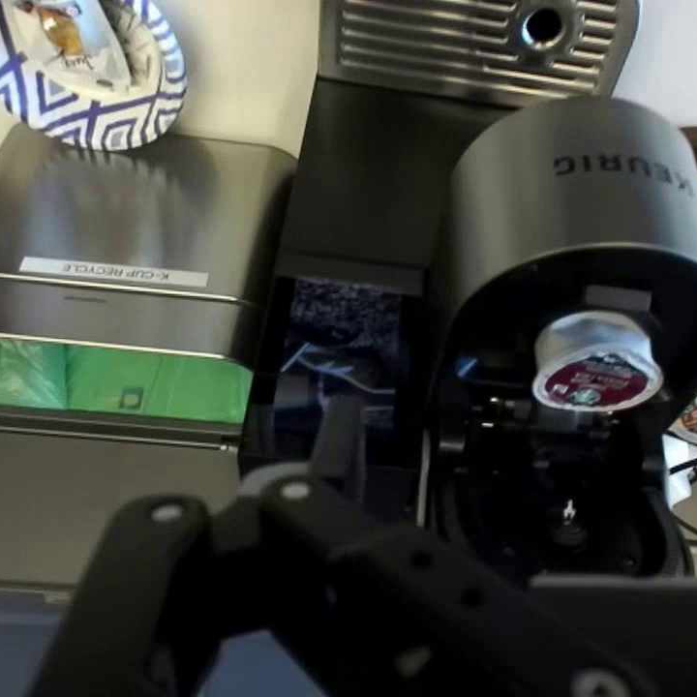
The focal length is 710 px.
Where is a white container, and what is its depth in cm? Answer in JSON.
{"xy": [594, 361], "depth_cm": 27.4}
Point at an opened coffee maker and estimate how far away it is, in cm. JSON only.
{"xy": [560, 197], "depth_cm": 26.7}
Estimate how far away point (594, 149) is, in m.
0.280
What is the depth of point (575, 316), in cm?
27.8
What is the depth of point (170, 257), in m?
0.492
